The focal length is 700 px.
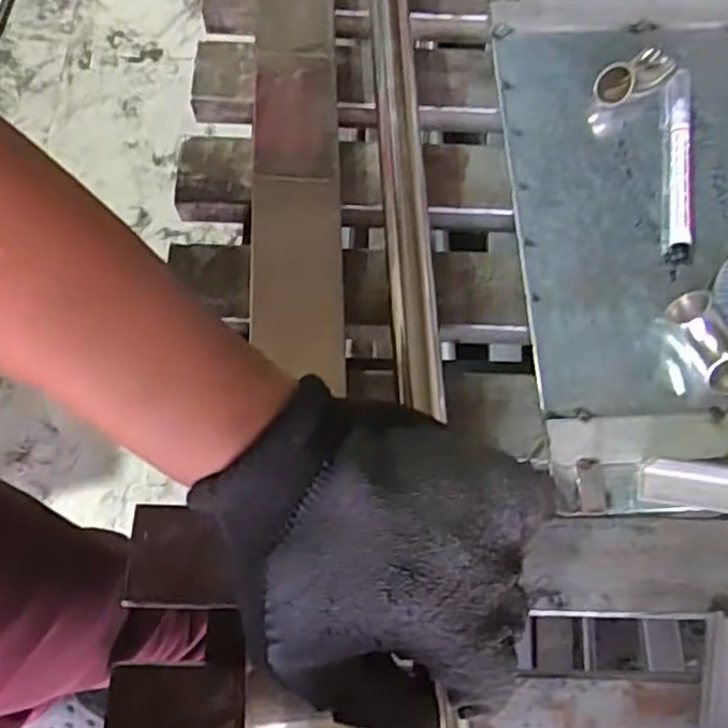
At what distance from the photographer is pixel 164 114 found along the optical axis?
4.786ft

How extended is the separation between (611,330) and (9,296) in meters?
0.302

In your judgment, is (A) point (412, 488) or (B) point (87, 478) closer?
(A) point (412, 488)

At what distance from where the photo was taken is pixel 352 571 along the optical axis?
0.270 meters

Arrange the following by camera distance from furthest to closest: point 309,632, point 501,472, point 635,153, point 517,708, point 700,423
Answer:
point 635,153
point 700,423
point 517,708
point 501,472
point 309,632

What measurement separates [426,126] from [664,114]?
0.481 ft

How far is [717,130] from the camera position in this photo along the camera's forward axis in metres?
0.433

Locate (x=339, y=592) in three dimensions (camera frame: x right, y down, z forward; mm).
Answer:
(-9, 88, 269)

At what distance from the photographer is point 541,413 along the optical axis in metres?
0.371

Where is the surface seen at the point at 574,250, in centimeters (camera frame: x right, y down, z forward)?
(12.3, -6.6, 40.6)

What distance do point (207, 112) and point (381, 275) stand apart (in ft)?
0.552

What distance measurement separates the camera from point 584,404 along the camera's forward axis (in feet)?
1.230

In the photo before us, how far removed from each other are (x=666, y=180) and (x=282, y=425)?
278 millimetres

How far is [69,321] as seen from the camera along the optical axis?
0.267 metres

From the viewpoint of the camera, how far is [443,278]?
1.320 ft

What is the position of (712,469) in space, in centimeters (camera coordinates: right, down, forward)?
(17.9, 5.4, 35.8)

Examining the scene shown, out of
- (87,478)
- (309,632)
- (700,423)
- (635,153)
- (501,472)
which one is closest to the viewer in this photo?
(309,632)

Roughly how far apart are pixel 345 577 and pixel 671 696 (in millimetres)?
184

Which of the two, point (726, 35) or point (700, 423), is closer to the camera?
point (700, 423)

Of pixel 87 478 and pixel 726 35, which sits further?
pixel 87 478

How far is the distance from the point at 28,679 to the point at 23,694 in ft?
0.056

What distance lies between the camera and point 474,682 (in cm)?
27.3

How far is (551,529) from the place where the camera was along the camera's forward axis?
35.4 cm
